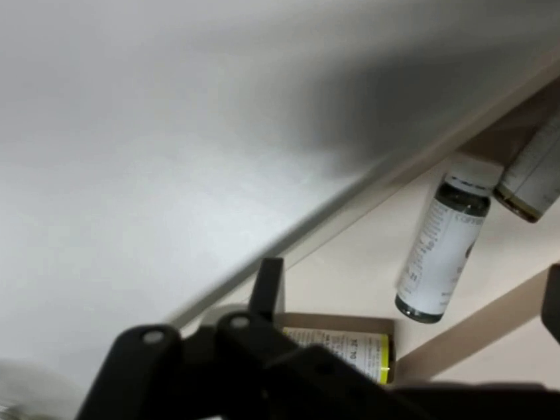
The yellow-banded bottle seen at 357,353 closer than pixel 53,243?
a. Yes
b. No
a
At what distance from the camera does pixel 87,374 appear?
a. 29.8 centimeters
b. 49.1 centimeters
a
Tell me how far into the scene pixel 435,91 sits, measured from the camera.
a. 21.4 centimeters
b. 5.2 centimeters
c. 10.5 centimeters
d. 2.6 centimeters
a
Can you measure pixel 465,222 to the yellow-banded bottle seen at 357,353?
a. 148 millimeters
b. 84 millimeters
b
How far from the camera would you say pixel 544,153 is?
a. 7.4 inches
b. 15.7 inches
a
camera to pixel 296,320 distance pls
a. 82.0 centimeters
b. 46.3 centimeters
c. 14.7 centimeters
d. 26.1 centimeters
d
